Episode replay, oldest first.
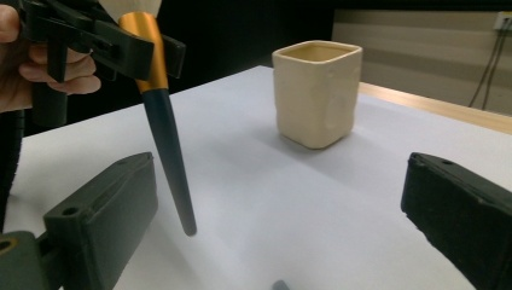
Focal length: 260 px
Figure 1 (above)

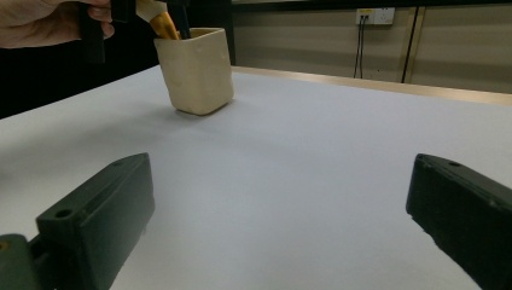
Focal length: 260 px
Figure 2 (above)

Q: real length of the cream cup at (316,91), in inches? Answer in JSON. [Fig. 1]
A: {"result_in": 5.4}
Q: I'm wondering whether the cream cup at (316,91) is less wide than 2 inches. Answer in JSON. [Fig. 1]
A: {"result": false}
